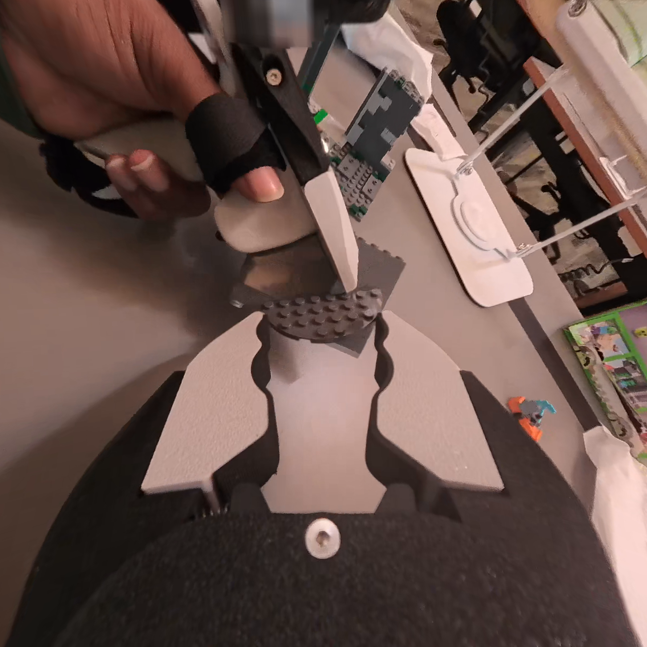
Seen from the camera, which is farther off, point (351, 13) or point (222, 465)?
Point (351, 13) is further.

For this image, determine the depth of point (360, 467). Give it in centimeters.
That's 20.0 centimeters.

From the viewpoint of this shot, is point (354, 261) under 30 centimeters away? (yes/no)
yes

Who's closer to the camera, point (554, 172) or point (615, 26)?
Point (615, 26) is nearer.

How far away from the viewer does point (37, 474) sit, in centimeters?
Its depth is about 12.6 centimeters.

How far does point (615, 26) sit from point (554, 172), in centimeters?
147.6 centimeters

